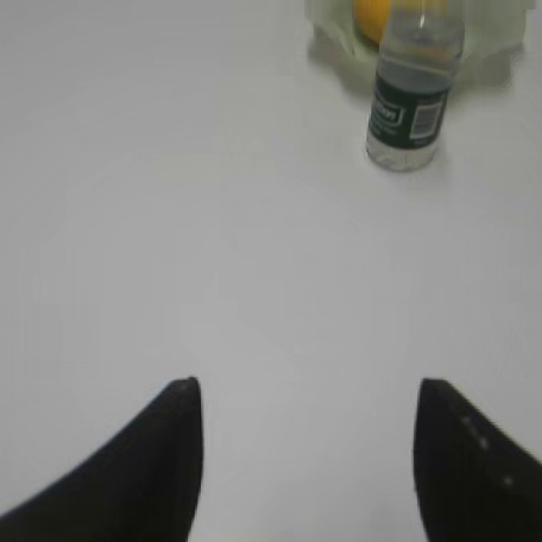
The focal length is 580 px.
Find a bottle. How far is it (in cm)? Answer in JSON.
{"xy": [422, 41], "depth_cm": 39.7}
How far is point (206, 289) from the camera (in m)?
0.408
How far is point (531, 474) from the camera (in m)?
0.083
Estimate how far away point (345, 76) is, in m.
0.556
